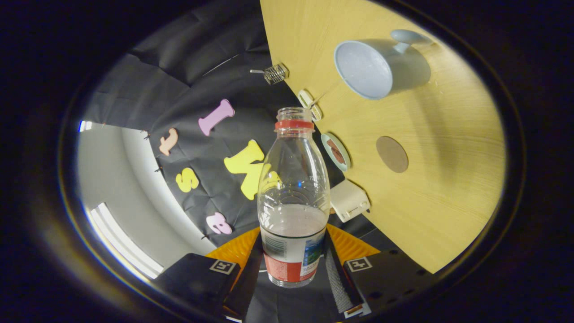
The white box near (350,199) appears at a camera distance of 0.55 m.
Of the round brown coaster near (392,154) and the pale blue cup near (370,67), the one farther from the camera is the round brown coaster.
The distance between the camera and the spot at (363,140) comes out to 0.42 m.
